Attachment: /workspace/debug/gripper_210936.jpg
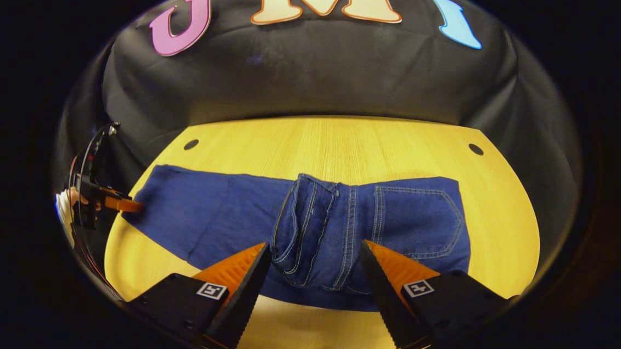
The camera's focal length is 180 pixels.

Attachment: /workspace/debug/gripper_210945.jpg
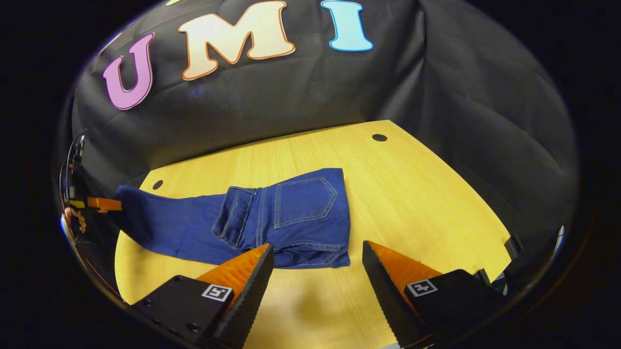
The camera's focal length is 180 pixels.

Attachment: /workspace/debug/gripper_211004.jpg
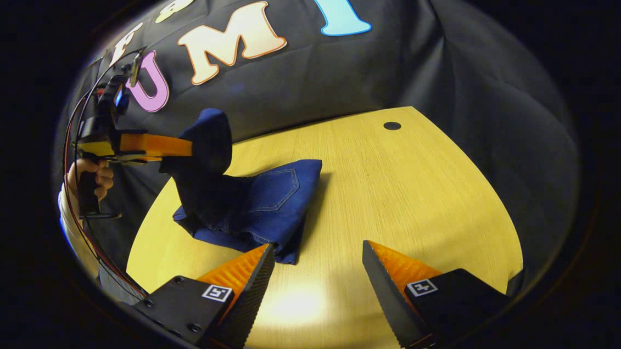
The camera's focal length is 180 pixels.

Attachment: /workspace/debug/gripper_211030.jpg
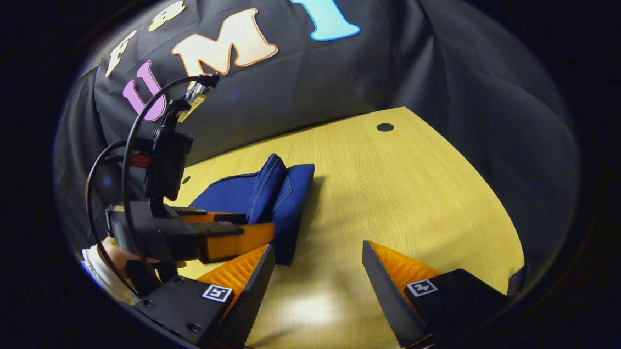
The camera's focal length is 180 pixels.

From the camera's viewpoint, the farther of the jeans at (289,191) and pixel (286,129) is pixel (286,129).
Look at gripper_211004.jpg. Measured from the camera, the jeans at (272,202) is 0.305m away.
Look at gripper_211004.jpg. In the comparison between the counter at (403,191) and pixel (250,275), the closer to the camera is pixel (250,275).
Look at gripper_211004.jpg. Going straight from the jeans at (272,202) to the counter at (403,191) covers 0.249m.
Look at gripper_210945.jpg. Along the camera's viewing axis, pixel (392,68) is 0.532m out.
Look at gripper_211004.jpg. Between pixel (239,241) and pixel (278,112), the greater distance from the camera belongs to pixel (278,112).
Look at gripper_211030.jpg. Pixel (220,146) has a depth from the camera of 0.689m.
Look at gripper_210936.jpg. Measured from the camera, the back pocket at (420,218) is 0.178m away.
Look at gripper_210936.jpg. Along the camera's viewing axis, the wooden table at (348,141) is 0.400m out.
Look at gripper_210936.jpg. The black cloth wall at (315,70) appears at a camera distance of 0.367m.
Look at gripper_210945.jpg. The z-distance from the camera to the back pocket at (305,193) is 0.340m.
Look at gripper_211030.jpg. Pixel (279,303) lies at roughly 0.205m from the camera.
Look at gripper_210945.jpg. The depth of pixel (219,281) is 0.079m.
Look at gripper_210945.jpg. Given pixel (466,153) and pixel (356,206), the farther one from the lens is pixel (466,153).
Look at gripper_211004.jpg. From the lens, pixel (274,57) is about 0.437m away.
